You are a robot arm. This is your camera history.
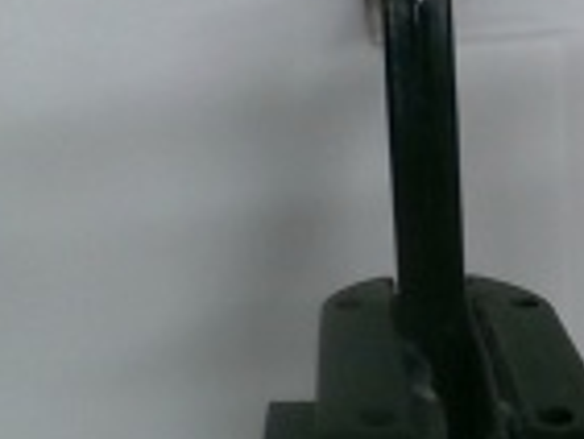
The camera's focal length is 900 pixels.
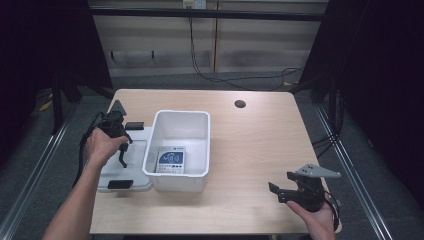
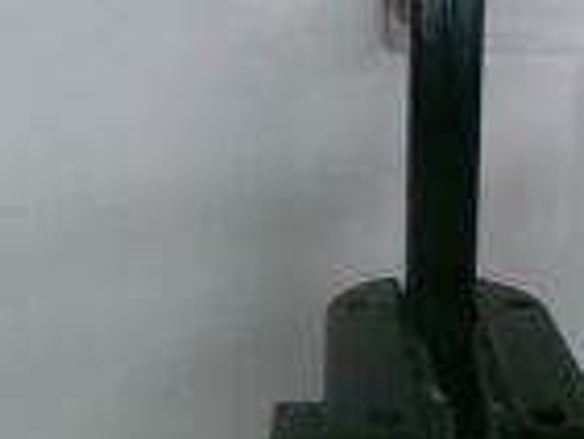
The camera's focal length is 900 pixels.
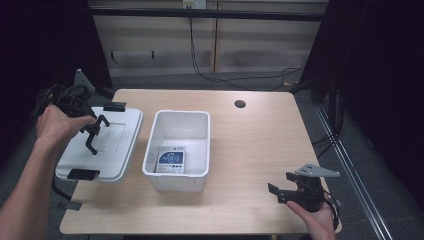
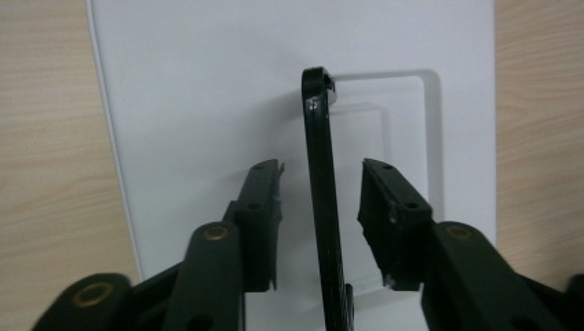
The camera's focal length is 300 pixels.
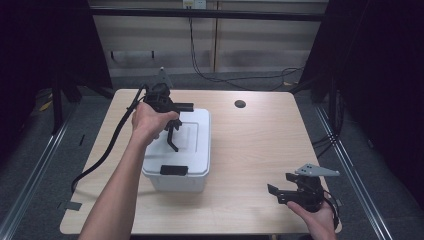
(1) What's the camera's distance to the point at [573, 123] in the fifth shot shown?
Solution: about 34.9 cm
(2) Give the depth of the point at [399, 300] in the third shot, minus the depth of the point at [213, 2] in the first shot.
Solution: -3.7 cm
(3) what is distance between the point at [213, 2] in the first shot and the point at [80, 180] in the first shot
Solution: about 3.6 cm
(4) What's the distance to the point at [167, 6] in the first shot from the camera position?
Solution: about 14.6 cm
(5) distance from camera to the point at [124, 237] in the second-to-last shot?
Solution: about 24.5 cm
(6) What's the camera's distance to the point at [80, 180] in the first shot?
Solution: about 14.9 cm
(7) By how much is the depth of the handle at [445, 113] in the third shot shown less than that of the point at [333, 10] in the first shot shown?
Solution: 5.4 cm
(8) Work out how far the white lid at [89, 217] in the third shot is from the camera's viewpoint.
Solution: about 17.8 cm
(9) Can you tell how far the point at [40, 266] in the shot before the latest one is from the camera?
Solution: about 23.4 cm
